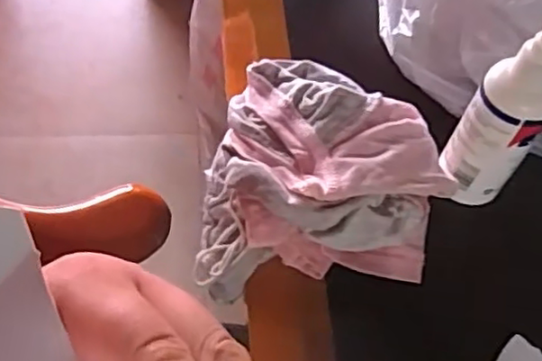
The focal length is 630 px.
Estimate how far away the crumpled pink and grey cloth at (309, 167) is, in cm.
35.7
